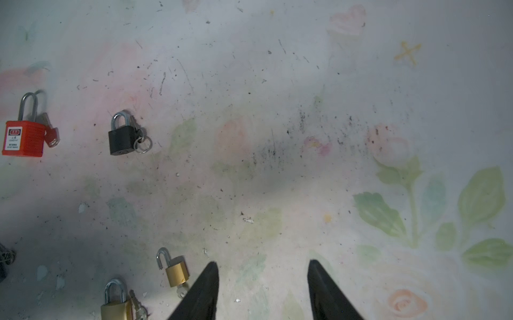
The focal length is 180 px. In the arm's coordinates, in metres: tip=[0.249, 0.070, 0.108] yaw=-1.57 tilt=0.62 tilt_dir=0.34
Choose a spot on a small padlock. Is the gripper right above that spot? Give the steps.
Small padlock: at (176, 272)
Where the gripper would land: (280, 229)
Offset right in the image ≈ -0.114 m
Offset up in the image ≈ -0.046 m
Image right, in the arm's axes = (cos(yaw), sin(yaw)) = (cos(-1.57), sin(-1.57)) = (0.001, -1.000)
Image up, in the arm's axes = (-sin(yaw), cos(yaw)) = (1.000, 0.001)
Move = offset right · image right + offset up · image up = -0.114 · (0.001, -1.000) + (-0.046) · (1.000, 0.001) = (-0.046, 0.114) m
Goal = tip + move = (0.249, 0.070) + (-0.046, 0.114) = (0.203, 0.184) m
Length of the move = √((-0.046)² + 0.114²) = 0.123 m
Lined up (within 0.02 m)? 0.123 ≥ 0.02, so no
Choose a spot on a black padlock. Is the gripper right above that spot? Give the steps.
Black padlock: at (122, 138)
Where the gripper would land: (280, 229)
Offset right in the image ≈ -0.191 m
Offset up in the image ≈ 0.099 m
Image right, in the arm's axes = (cos(yaw), sin(yaw)) = (cos(-1.57), sin(-1.57)) = (0.001, -1.000)
Image up, in the arm's axes = (-sin(yaw), cos(yaw)) = (1.000, 0.001)
Move = offset right · image right + offset up · image up = -0.191 · (0.001, -1.000) + 0.099 · (1.000, 0.001) = (0.099, 0.191) m
Goal = tip + move = (0.249, 0.070) + (0.099, 0.191) = (0.348, 0.261) m
Length of the move = √(0.099² + 0.191²) = 0.215 m
Lined up (within 0.02 m)? 0.215 ≥ 0.02, so no
